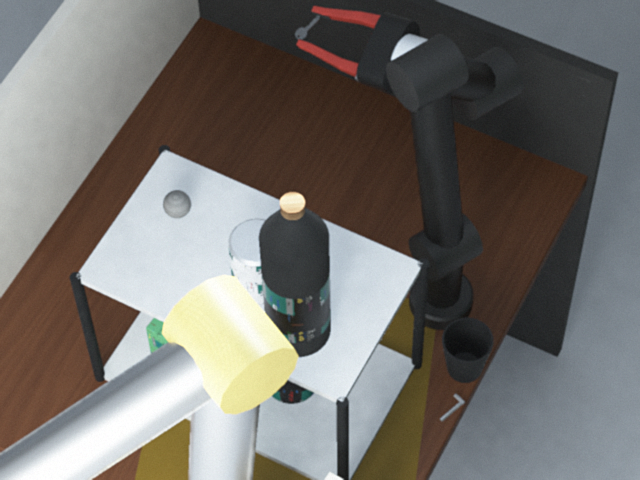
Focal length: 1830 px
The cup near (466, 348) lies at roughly 2.77 metres from the camera.
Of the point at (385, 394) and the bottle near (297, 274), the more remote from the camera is the point at (385, 394).
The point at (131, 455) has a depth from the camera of 2.70 metres.
